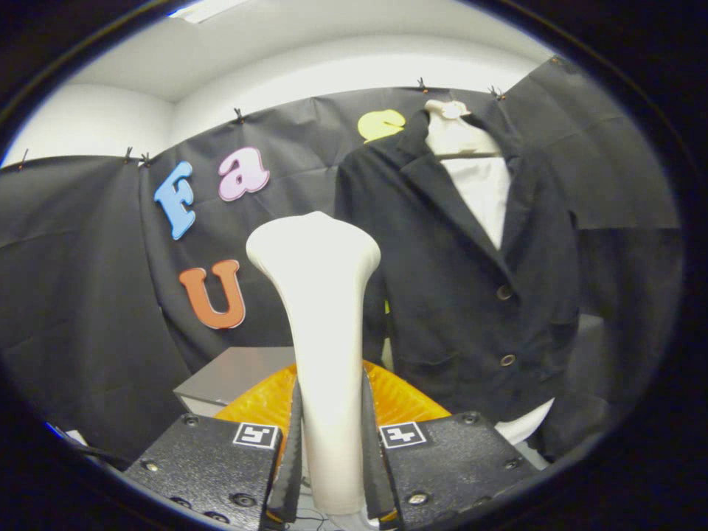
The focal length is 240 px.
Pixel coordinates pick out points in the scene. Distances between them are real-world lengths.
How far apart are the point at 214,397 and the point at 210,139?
3.231 feet

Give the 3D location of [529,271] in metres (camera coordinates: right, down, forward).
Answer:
(0.256, 0.008, 0.274)

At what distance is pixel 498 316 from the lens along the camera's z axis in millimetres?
273

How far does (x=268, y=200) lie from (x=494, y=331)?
73.8cm

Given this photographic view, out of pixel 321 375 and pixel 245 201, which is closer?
pixel 321 375

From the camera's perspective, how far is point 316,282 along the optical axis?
12.5 cm

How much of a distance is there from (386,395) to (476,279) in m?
0.231

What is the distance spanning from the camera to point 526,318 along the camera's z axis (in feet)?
0.880

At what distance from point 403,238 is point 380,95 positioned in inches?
32.42

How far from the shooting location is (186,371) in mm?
734

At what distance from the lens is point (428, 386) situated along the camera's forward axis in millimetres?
279

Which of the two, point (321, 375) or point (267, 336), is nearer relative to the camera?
point (321, 375)

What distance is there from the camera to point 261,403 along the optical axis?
83mm

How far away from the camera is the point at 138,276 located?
2.080 ft

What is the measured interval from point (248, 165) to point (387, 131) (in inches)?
19.87

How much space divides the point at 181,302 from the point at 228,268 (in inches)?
10.97

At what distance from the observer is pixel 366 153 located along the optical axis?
0.325 meters

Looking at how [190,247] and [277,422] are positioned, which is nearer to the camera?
[277,422]

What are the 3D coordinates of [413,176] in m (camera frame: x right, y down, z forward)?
(0.080, -0.134, 0.286)

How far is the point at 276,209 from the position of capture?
28.42 inches

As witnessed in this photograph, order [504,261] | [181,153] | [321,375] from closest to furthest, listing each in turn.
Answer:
[321,375] < [504,261] < [181,153]

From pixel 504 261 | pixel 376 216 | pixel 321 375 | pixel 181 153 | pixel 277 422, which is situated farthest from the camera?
pixel 181 153

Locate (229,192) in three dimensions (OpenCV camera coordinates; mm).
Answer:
(-425, -293, 706)
